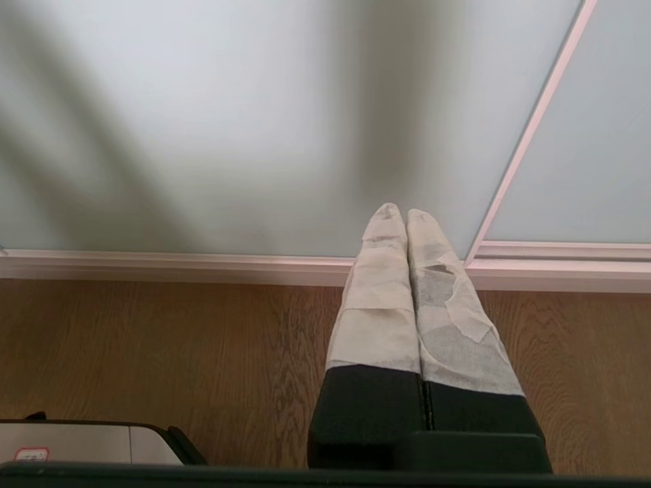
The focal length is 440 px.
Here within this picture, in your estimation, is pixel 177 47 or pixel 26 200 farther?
pixel 26 200

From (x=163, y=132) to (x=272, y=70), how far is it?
171mm

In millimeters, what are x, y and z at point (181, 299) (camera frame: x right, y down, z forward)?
(-268, 105, 843)

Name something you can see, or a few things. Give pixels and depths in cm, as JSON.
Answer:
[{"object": "wood floor", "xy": [129, 352], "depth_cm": 80.1}]

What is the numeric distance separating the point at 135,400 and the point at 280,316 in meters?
0.28

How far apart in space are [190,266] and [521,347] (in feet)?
2.02

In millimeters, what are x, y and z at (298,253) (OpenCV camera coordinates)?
(-46, 17, 774)

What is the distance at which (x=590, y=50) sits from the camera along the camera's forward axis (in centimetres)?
38.1

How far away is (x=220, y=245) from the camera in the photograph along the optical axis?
762 mm

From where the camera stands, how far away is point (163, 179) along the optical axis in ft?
2.00

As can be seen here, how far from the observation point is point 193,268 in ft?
2.68

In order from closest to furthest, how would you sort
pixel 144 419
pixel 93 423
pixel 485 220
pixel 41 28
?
pixel 41 28 → pixel 93 423 → pixel 485 220 → pixel 144 419

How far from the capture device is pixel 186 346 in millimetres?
799

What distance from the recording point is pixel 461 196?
0.59 meters

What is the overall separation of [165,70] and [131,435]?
398 mm

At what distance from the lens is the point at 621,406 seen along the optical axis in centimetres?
70.4

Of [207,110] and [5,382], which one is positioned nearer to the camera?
[207,110]

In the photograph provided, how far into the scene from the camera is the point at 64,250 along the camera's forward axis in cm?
82.3
